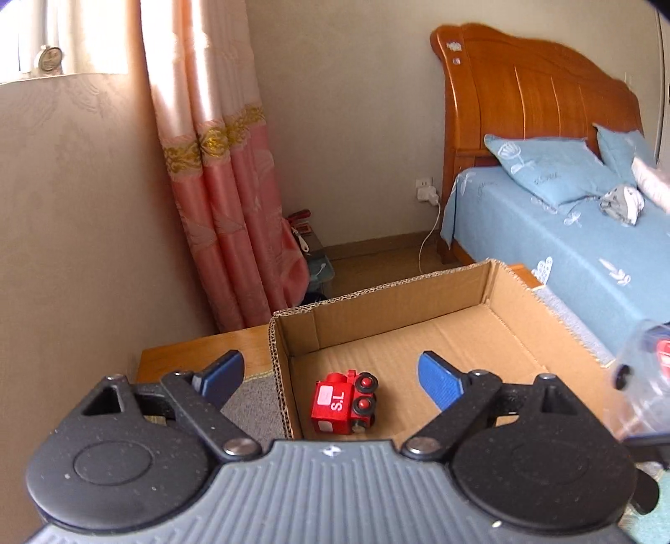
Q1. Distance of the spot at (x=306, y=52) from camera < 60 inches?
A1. yes

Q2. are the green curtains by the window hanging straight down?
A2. The curtain by the window is pink, not green, and it hangs down in folds.

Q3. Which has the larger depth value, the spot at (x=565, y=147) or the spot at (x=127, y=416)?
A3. the spot at (x=565, y=147)

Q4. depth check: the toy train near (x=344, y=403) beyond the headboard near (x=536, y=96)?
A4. no

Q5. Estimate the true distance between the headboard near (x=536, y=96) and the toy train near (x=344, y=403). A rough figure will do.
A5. 59 inches

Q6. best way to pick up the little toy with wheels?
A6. Grip it gently across the sides of its body and keep the jaws off the wheels.

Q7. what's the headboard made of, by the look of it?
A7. Varnished wood

